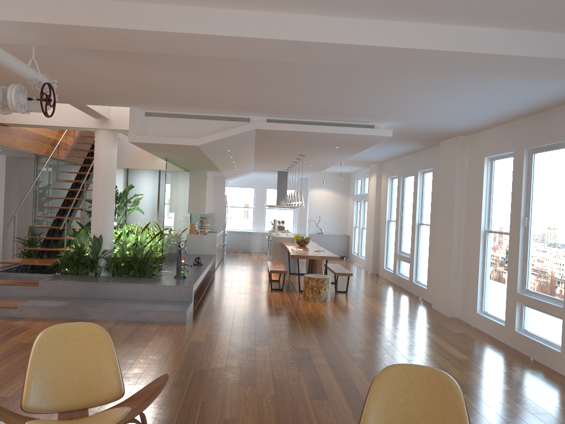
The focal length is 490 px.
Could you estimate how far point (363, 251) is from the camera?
547 inches

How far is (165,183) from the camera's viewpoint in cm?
816

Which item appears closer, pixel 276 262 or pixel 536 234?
pixel 536 234

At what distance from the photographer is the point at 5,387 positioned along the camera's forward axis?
3874 mm

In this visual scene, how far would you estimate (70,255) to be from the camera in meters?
7.25

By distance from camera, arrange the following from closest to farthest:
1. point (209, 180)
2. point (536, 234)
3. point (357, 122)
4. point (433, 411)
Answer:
point (433, 411) → point (536, 234) → point (357, 122) → point (209, 180)

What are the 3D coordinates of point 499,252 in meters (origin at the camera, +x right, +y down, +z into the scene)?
(2.80, 0.52, 6.31)

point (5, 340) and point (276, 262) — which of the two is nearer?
point (5, 340)

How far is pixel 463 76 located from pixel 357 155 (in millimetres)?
6411

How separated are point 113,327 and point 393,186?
743cm

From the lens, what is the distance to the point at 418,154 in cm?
937

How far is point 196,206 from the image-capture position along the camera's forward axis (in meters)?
11.1

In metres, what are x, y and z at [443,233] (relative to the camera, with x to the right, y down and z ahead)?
(2.52, 0.34, 7.67)

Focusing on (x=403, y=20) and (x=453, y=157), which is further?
(x=453, y=157)

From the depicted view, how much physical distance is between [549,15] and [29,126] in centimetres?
703

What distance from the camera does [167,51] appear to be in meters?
3.59

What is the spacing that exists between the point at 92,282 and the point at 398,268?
20.7 ft

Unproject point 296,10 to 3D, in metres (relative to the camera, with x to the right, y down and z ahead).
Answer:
(0.09, -1.30, 3.16)

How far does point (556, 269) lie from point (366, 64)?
3.17 m

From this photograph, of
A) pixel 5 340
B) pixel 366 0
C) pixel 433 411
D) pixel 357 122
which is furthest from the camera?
pixel 357 122

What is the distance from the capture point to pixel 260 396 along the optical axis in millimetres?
3925

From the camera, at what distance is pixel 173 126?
21.0ft

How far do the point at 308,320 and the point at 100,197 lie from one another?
358 cm
